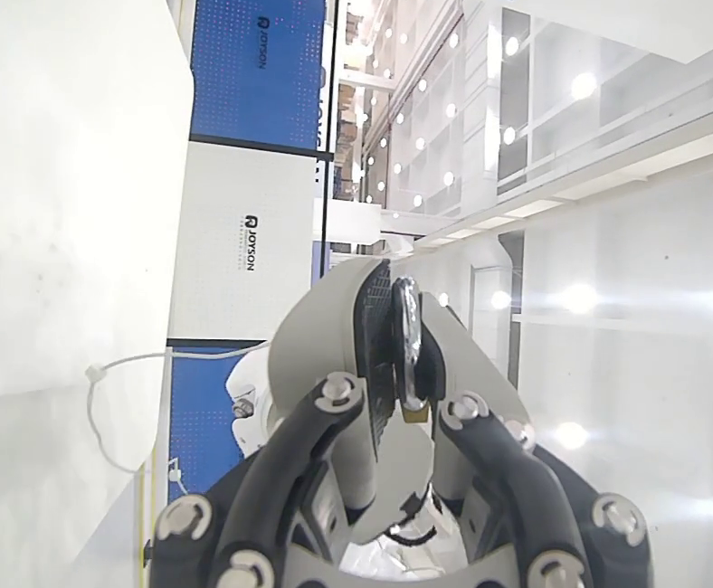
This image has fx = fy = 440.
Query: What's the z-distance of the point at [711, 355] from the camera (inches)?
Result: 204.4 inches
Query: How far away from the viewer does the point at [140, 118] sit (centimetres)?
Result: 47.4 centimetres
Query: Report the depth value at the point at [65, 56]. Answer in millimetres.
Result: 304 millimetres
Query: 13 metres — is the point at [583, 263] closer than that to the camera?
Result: yep
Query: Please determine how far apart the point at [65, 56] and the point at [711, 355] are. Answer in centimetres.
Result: 704.9 centimetres
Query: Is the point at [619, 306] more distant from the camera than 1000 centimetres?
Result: nope
